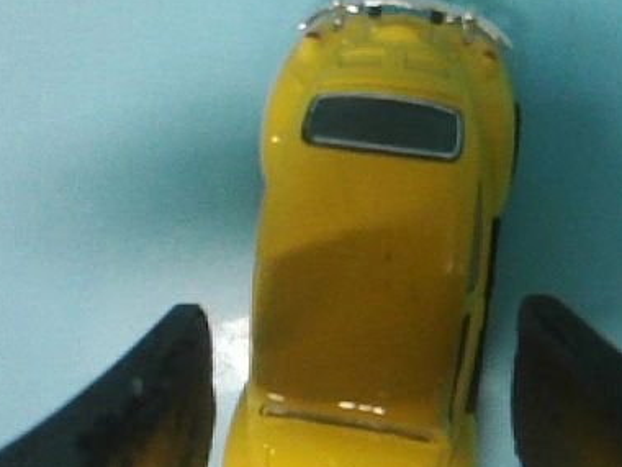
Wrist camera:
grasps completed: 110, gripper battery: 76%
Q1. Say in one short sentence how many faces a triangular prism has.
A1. A triangular prism has five faces.

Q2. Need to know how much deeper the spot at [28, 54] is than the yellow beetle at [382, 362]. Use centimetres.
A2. 4.2

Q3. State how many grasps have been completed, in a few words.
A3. 110 grasps

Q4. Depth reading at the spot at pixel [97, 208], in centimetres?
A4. 17.5

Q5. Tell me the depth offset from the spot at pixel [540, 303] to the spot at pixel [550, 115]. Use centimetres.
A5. 4.4

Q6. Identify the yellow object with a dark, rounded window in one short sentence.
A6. It is a toy car.

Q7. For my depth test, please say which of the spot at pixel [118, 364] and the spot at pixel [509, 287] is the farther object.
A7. spot at pixel [509, 287]

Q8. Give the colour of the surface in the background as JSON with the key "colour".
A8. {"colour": "light blue"}

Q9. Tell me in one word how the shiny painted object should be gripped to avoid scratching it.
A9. Gently

